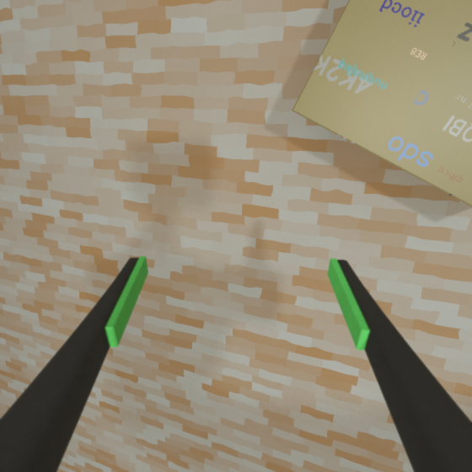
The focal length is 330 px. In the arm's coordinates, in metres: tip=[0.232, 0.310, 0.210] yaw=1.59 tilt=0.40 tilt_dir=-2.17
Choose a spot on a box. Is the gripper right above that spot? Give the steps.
Box: pixel (400, 87)
Spot straight below the gripper: (305, 195)
Error right in the image ≈ 0.055 m
Error up in the image ≈ 0.072 m
Image right, in the arm's axes = (cos(yaw), sin(yaw)) = (cos(1.59), sin(1.59)) = (-0.019, 1.000)
Image up, in the arm's axes = (-sin(yaw), cos(yaw)) = (-1.000, -0.019)
Move = error right × image right + error up × image up = 0.055 × (-0.019, 1.000) + 0.072 × (-1.000, -0.019) = (-0.073, 0.054) m
New position = tip + move = (0.232, 0.310) + (-0.073, 0.054) = (0.159, 0.364) m
Distance to move = √((-0.073)² + 0.054²) = 0.091 m
Lined up (within 0.02 m)? 0.091 ≥ 0.02, so no
